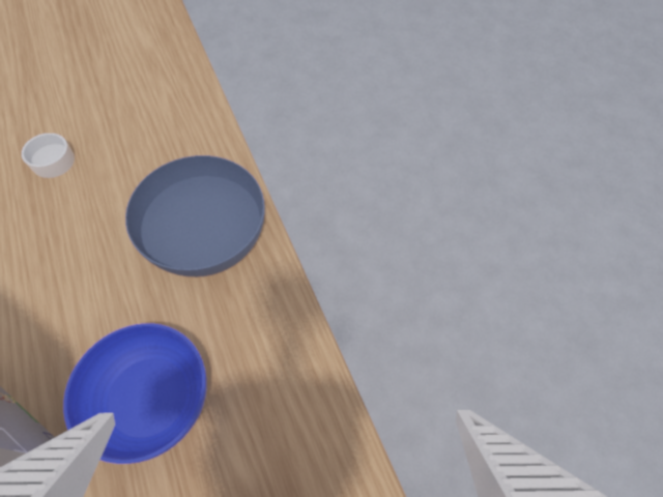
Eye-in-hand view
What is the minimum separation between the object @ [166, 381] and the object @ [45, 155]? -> 16.1 centimetres
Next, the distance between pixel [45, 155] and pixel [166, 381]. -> 22.1 centimetres
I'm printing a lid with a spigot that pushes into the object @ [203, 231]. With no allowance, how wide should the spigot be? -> 9.7 centimetres
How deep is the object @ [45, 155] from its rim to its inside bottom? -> 1.1 centimetres
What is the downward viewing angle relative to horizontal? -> 61 deg
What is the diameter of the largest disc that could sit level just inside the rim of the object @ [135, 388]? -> 7.8 centimetres
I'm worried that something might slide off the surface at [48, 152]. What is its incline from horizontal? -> 0 deg
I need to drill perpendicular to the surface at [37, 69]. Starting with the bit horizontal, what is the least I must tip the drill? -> 90 deg
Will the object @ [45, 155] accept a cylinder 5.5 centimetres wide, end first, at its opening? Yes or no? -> No
